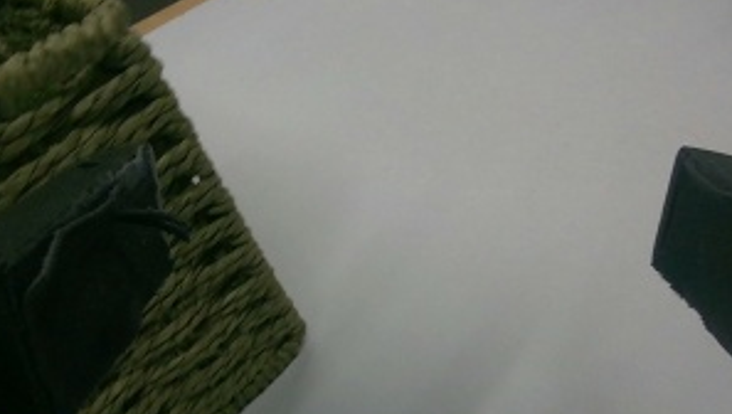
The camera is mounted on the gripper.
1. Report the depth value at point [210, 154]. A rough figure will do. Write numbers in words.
Twenty-eight centimetres.
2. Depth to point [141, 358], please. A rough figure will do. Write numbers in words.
Fourteen centimetres.
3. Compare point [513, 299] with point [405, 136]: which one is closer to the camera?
Point [513, 299].
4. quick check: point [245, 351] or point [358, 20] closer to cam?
Point [245, 351].
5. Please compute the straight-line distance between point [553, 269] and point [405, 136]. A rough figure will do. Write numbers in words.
Ten centimetres.
